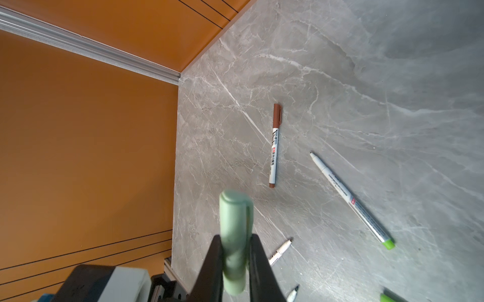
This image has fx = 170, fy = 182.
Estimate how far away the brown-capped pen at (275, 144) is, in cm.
28.5
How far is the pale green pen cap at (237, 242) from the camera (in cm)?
8.2
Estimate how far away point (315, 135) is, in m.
0.256
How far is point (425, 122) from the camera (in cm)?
17.2
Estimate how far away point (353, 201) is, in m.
0.206
